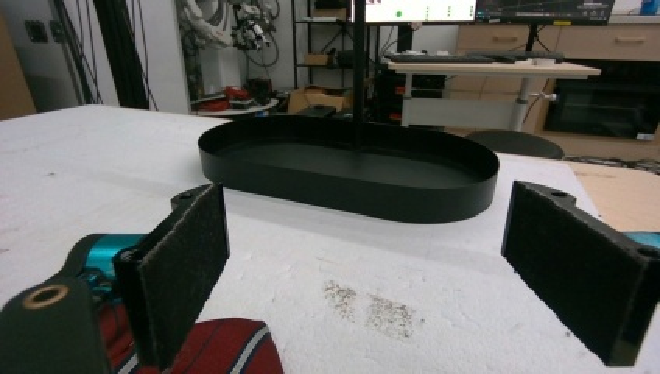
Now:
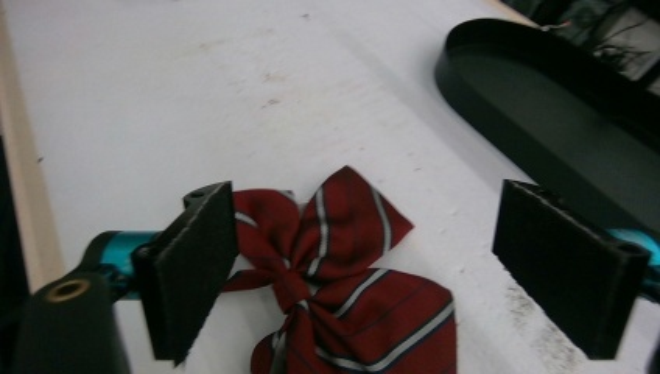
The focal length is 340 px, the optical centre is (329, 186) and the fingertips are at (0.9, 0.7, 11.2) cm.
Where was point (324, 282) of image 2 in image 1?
out of view
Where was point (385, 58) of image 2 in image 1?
[150, 177]
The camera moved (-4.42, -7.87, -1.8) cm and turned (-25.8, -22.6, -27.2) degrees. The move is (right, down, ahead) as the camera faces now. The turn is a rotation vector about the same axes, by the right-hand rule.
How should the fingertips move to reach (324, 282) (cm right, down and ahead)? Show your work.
In image 1: out of view, so can't triangulate
Estimated depth ≈ 18.7 cm
Right of the camera = (x - centre x) * depth / focal length = (324 - 329) * 18.7 / 340 = -0.3 cm
Down from the camera = (y - centre y) * depth / focal length = (282 - 186) * 18.7 / 340 = 5.3 cm
From the fingertips = (right, down, depth) - fingertips = (-0.3, 5.3, 18.7) - (0.9, 0.7, 11.2) = (-1.2, 4.6, 7.5) cm
Would the fingertips close on that exact spot? no
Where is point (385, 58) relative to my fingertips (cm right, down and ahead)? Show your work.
In image 1: (150, 177)
Lens distortion: small
Corrected for the turn = (150, 177) rotated by (25.8, 22.6, 27.2) degrees = (342, -32)
Parallax in y = -32 - 58 = -90 px
Pixels from centre = -32 - 186 = -218 px
Depth = (focal length * move down - pixels from centre * move ahead) / parallax = (340 * (-7.87) - (-218) * (-1.8)) / (-90) = (-2675.8 - 392.4) / (-90) = -3068.2 / (-90) = 34.1 cm
Right of the camera = (x - centre x) * depth / focal length = (385 - 329) * 34.1 / 340 = 5.6 cm
Down from the camera = (y - centre y) * depth / focal length = (58 - 186) * 34.1 / 340 = -12.8 cm
From the fingertips = (right, down, depth) - fingertips = (5.6, -12.8, 34.1) - (0.9, 0.7, 11.2) = (4.7, -13.5, 22.9) cm
Would the fingertips close on that exact spot? no
